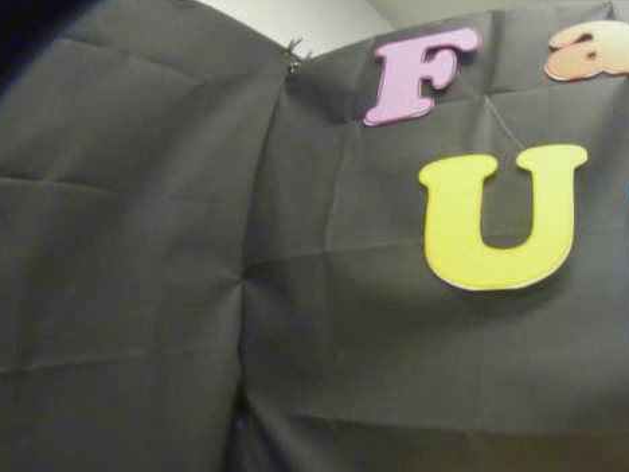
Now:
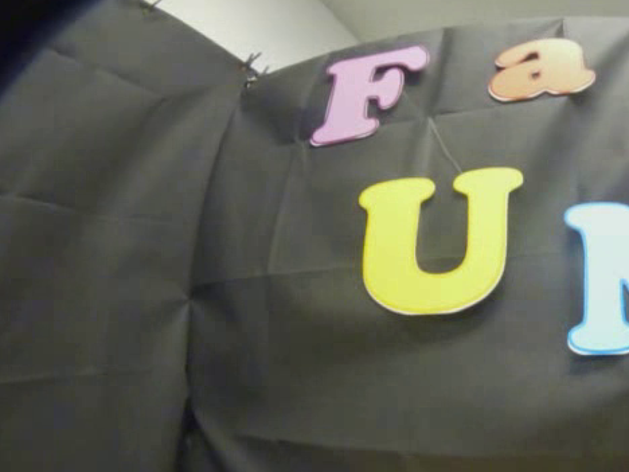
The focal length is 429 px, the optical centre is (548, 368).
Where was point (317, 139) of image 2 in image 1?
[371, 119]
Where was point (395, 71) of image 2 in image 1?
[447, 52]
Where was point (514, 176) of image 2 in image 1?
[578, 153]
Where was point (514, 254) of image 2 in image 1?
[581, 230]
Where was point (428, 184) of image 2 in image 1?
[490, 161]
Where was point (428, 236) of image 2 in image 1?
[492, 211]
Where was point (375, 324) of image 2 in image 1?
[438, 301]
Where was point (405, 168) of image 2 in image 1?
[464, 146]
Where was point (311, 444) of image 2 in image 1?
[370, 424]
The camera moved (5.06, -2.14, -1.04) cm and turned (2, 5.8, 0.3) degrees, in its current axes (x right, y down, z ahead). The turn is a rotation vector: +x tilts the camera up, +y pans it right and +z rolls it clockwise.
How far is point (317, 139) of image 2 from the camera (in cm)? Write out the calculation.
Match in image 1: (371, 119)
Lens distortion: too large to triangulate
Estimated depth: about 82.4 cm
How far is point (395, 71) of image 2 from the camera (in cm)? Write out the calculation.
Match in image 1: (447, 52)
Lens distortion: too large to triangulate
Estimated depth: about 82.5 cm
